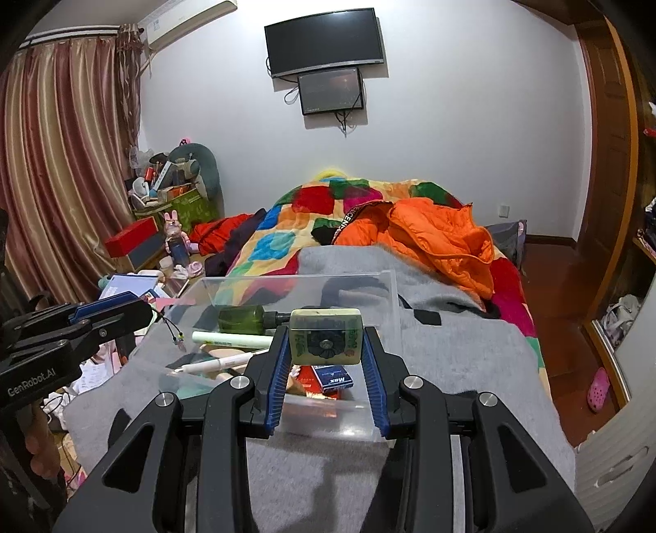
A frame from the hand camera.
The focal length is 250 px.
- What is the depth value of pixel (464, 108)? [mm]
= 1218
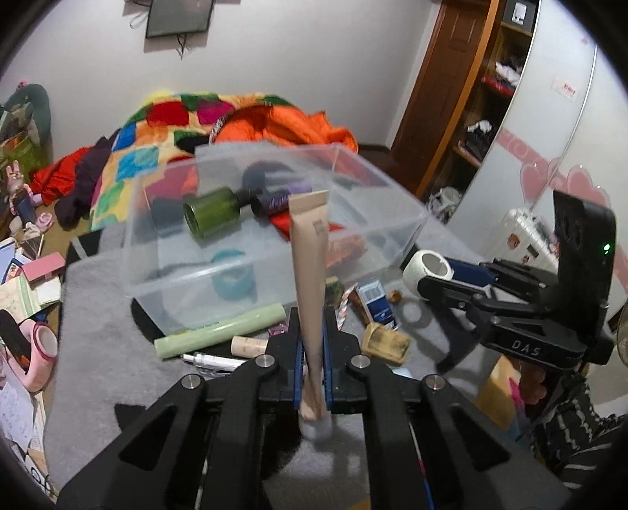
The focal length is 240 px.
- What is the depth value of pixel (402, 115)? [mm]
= 2102
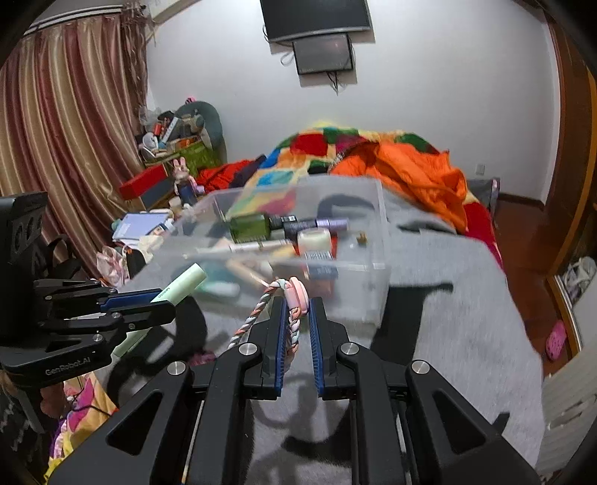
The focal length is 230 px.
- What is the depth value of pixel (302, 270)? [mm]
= 179
